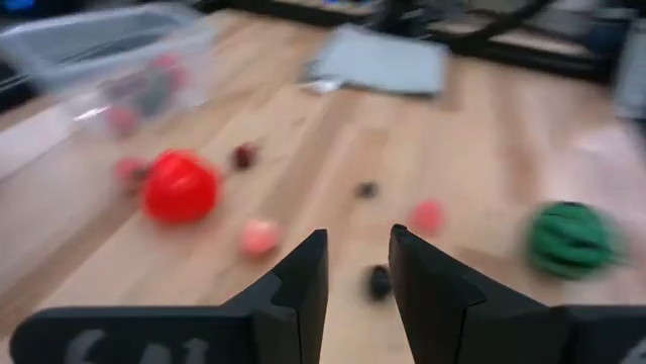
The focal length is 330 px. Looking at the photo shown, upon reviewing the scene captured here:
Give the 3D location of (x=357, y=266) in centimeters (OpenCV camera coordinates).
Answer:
(2.5, 6.4, 26.3)

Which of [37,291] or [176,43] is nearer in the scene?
[37,291]

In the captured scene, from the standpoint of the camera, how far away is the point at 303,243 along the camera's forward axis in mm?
94

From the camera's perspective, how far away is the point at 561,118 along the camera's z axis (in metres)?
0.48

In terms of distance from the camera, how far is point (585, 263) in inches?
9.13

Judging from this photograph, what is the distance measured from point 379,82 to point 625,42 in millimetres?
421

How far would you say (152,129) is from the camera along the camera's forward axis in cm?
36.6

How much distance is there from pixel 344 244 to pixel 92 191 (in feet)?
0.76

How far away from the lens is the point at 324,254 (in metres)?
0.09

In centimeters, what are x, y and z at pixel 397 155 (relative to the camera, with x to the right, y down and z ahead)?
(8.1, -3.6, 37.5)

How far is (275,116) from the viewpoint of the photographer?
0.41 metres

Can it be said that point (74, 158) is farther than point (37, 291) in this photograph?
Yes

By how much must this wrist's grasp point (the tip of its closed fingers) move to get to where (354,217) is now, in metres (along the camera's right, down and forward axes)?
(0.016, 0.010, 0.191)

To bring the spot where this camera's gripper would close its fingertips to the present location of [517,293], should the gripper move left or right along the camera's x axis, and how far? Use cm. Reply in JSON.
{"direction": "right", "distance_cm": 2.7}

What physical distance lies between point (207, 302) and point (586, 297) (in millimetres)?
297

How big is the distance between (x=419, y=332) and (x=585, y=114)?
57.3cm

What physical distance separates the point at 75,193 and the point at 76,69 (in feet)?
0.36

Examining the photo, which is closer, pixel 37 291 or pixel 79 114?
pixel 37 291

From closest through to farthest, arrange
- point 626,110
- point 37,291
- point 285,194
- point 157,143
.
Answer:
point 37,291, point 285,194, point 157,143, point 626,110

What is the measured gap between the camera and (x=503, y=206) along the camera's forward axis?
0.33 metres

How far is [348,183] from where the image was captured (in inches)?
13.11

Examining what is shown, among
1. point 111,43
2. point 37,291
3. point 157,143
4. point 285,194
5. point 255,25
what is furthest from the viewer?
point 255,25

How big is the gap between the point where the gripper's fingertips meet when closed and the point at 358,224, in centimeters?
18.7

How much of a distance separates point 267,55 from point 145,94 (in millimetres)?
251

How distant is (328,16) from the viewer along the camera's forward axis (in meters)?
0.66

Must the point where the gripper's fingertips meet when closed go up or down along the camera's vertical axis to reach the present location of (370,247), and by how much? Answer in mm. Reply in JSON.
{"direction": "down", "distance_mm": 33}

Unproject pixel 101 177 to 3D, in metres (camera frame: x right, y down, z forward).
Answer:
(-0.213, -0.008, 0.306)
